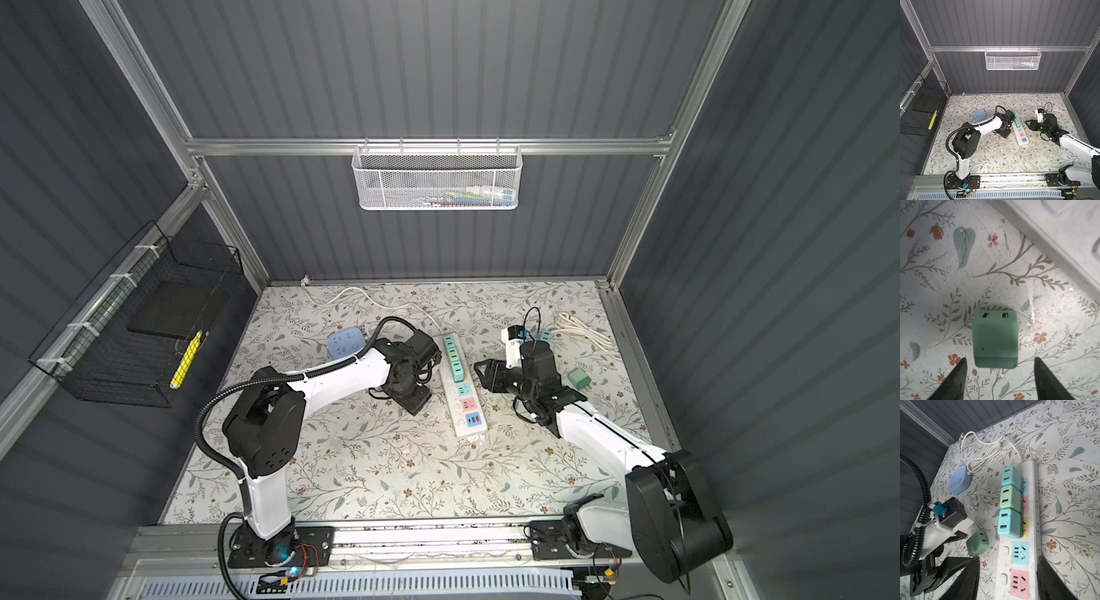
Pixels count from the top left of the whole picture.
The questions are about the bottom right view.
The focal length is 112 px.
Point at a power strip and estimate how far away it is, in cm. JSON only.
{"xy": [1032, 512], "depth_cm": 21.1}
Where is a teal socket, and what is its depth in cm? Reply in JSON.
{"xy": [1020, 553], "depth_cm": 19.7}
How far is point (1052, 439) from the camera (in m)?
0.28
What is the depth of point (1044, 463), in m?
0.27
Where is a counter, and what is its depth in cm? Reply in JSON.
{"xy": [1096, 478], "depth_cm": 19.9}
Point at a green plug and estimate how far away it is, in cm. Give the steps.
Position in the image: (977, 544)
Edges: (966, 546), (987, 539)
Apparent span = √((987 - 966)² + (546 - 539)²) = 22 px
Physical span ≈ 5.3 cm
Distance = focal length · physical span / apparent span = 112 · 5.3 / 22 = 27.0 cm
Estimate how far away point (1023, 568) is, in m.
0.18
